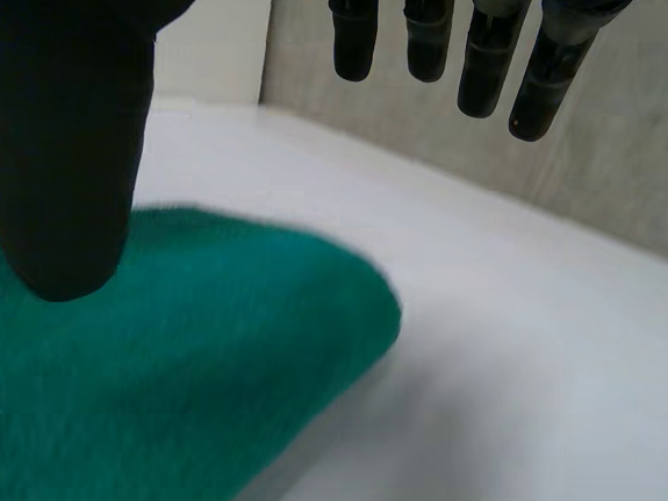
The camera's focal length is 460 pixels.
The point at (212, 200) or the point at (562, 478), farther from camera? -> point at (212, 200)
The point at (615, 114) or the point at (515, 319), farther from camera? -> point at (615, 114)
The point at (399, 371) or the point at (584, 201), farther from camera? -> point at (584, 201)
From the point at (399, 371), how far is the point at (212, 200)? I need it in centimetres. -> 24.8
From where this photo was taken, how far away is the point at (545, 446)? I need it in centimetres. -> 22.3
